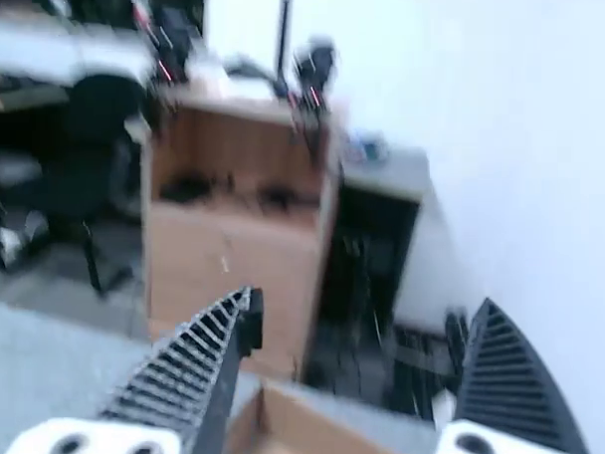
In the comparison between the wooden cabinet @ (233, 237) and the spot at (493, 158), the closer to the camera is the wooden cabinet @ (233, 237).
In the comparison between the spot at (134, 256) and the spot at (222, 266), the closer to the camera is the spot at (222, 266).
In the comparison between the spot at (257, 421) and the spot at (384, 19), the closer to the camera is the spot at (257, 421).
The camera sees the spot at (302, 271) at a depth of 1.13 meters.
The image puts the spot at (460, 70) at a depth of 1.30 meters.
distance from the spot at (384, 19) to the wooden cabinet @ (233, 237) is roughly 0.78 meters
